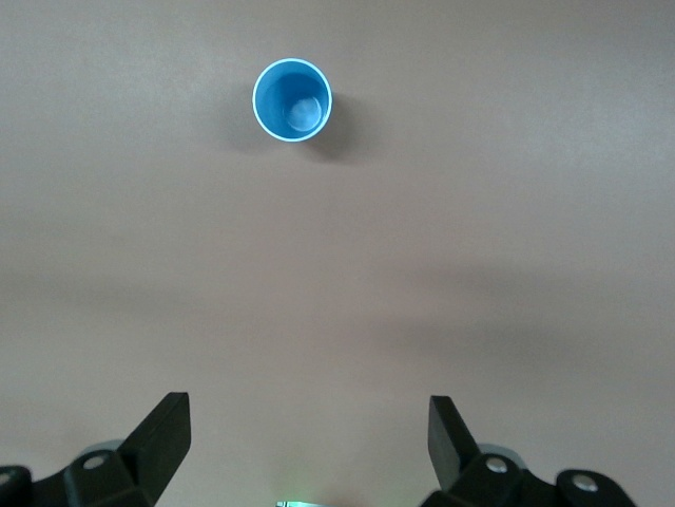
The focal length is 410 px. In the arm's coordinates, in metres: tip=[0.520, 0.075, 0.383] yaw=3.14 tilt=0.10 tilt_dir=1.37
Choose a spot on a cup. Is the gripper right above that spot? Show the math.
Cup: pixel (291, 90)
Spot straight below the gripper: (334, 239)
Gap right in the image ~ -0.046 m
Gap up in the image ~ 0.183 m
Image right, in the arm's axes = (cos(yaw), sin(yaw)) = (cos(3.14), sin(3.14)) = (-1.000, 0.002)
Image up, in the arm's axes = (-sin(yaw), cos(yaw)) = (-0.002, -1.000)
Move = gap right * image right + gap up * image up = -0.046 * (-1.000, 0.002) + 0.183 * (-0.002, -1.000) = (0.046, -0.183) m
New position = tip + move = (0.520, 0.075) + (0.046, -0.183) = (0.566, -0.108) m
Length of the move = sqrt(0.046**2 + (-0.183)**2) = 0.189 m
Lined up (within 0.02 m)? 0.189 >= 0.02, so no
